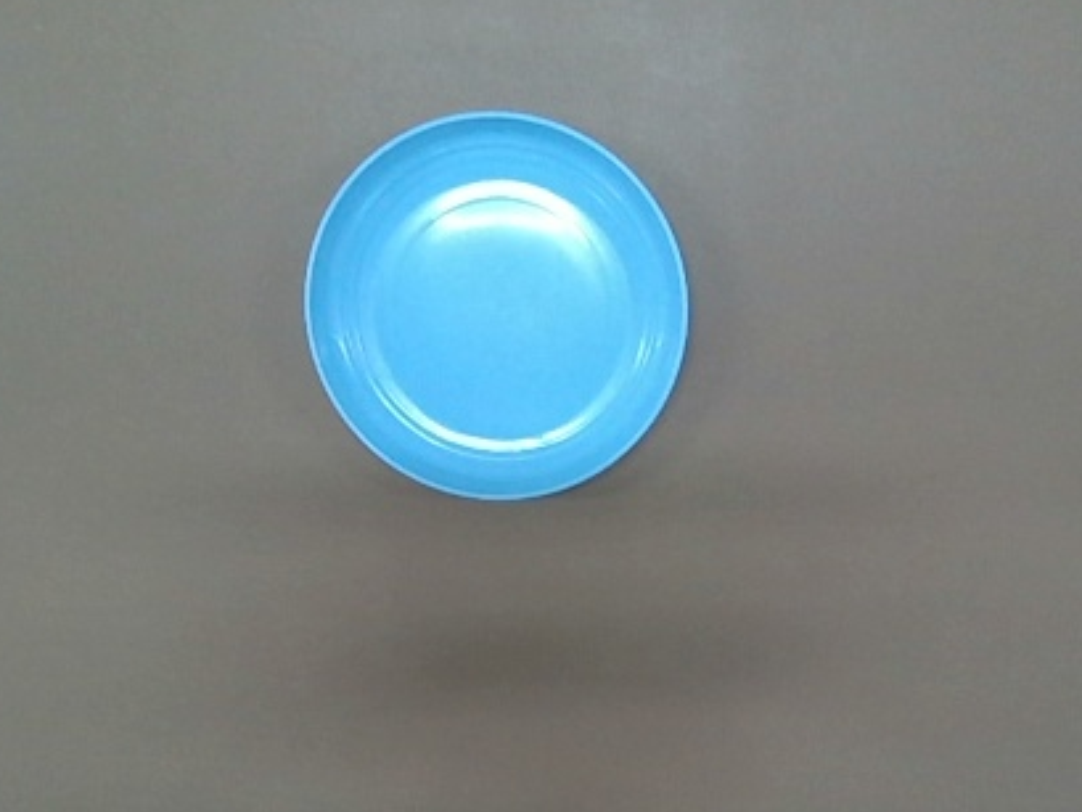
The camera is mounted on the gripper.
How wide should I open the fingers to get around the blue plate at x=493, y=305?
20 cm

camera to the blue plate at x=493, y=305 distance pls
54 cm

